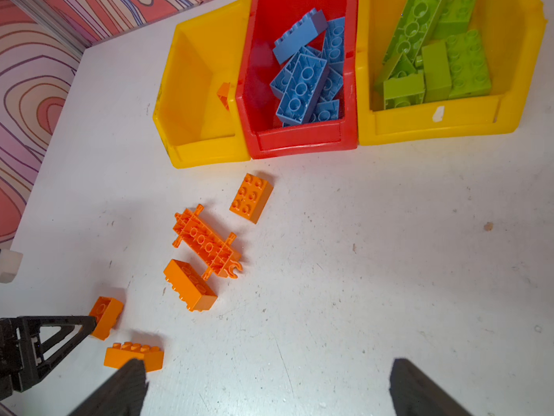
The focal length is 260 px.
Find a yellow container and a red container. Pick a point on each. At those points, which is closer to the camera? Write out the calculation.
Yellow container: at (199, 129), depth ≈ 39.7 cm
Red container: at (280, 6), depth ≈ 31.6 cm
Compare the depths: 31.6 < 39.7
Answer: red container
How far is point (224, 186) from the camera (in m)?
0.35
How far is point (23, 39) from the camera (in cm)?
60.0
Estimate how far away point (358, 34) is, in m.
0.23
